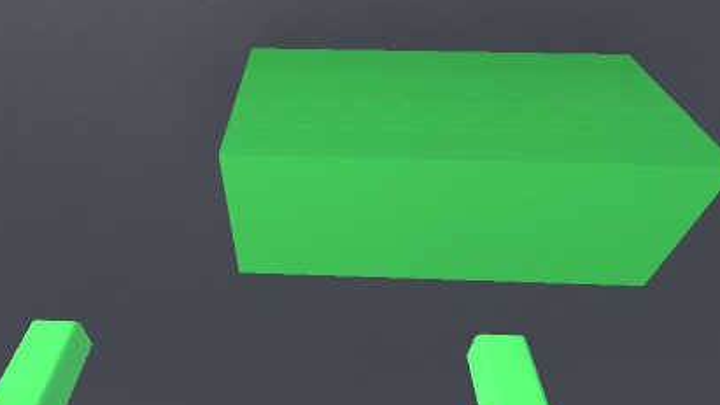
How much lateral travel brings the tool tip in line with the spot at (95,160)? In centimeters, please. Roughly is fine.
Answer: Left by 9 cm
What's the lateral misalignment of the block at (461,167) relative to the jaws? In centimeters, please. Roughly is fine.
Answer: Right by 5 cm
How much more forward travel do the fingers need to be level with the block at (461,167)? In centimeters, please. Roughly is fine.
Answer: 3 cm
The spot at (622,216) sideways from the fingers: how far? In centimeters, please. Roughly is fine.
Answer: Right by 10 cm
